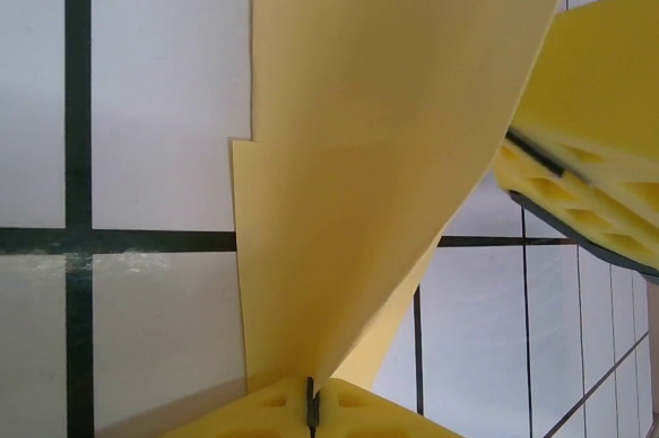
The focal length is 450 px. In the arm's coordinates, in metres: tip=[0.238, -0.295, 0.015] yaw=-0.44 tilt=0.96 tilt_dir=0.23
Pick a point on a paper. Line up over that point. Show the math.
Paper: pixel (392, 69)
Where the gripper would land: (286, 394)
Offset right in the image ≈ 0.005 m
Offset up in the image ≈ 0.069 m
Image right, in the arm's axes = (cos(yaw), sin(yaw)) = (cos(-0.44), sin(-0.44)) = (0.905, -0.426)
Image up, in the arm's axes = (-sin(yaw), cos(yaw)) = (0.426, 0.905)
Move = offset right * image right + offset up * image up = 0.005 * (0.905, -0.426) + 0.069 * (0.426, 0.905) = (0.034, 0.060) m
New position = tip + move = (0.238, -0.295) + (0.034, 0.060) = (0.272, -0.235) m
Distance to move = sqrt(0.034^2 + 0.060^2) = 0.069 m
Lined up before moving (within 0.02 m)? 0.069 >= 0.02, so no
